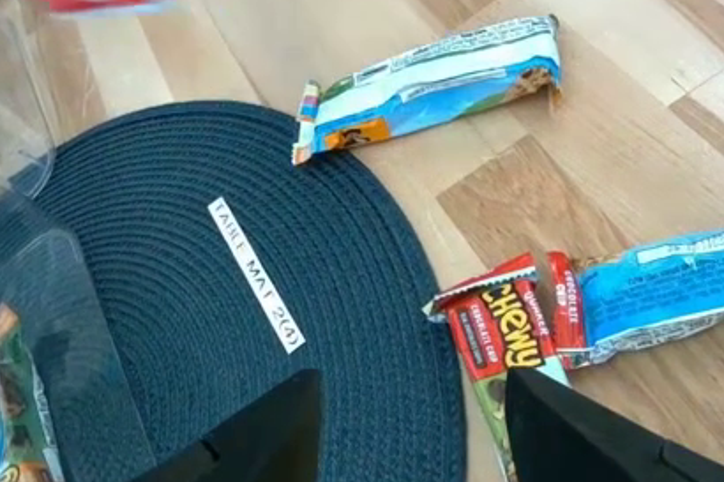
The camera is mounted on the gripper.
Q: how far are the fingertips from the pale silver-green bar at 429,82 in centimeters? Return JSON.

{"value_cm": 17.3}

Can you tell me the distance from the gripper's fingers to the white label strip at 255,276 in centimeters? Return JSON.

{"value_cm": 16.7}

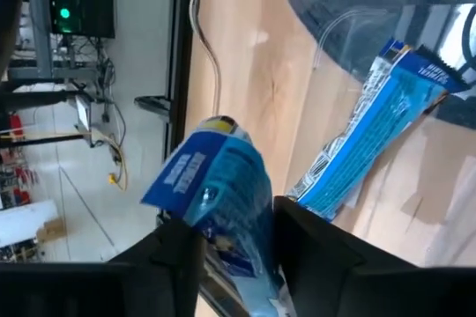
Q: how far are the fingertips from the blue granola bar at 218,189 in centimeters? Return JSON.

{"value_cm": 3.9}

